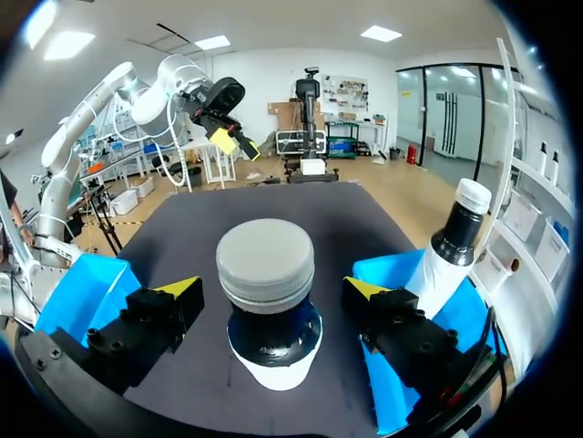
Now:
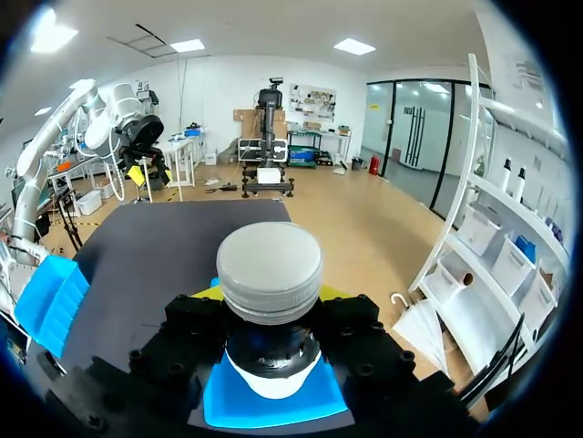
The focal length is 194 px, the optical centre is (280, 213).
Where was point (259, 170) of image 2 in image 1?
[302, 161]
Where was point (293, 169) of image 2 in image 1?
[333, 160]
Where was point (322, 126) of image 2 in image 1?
[357, 116]
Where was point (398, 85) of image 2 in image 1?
[427, 71]
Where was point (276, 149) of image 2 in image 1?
[316, 140]
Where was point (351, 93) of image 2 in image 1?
[381, 81]
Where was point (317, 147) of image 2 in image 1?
[355, 137]
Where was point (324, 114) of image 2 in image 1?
[358, 104]
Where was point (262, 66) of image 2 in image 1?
[292, 58]
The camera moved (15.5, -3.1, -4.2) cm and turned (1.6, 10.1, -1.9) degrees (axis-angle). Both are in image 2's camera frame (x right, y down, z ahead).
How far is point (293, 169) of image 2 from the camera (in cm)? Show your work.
Same point in image 1: (333, 160)
Lens distortion: small
With the camera's turn undone = (333, 160) rotated by (-1.6, -10.1, 1.9) degrees = (299, 169)
Shift in x = 299 - 293 = 6 px, too small to triangulate
Depth ≈ 368.5 cm
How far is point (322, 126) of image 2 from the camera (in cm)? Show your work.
Same point in image 1: (357, 116)
Lens distortion: too large to triangulate
Depth ≈ 406.3 cm
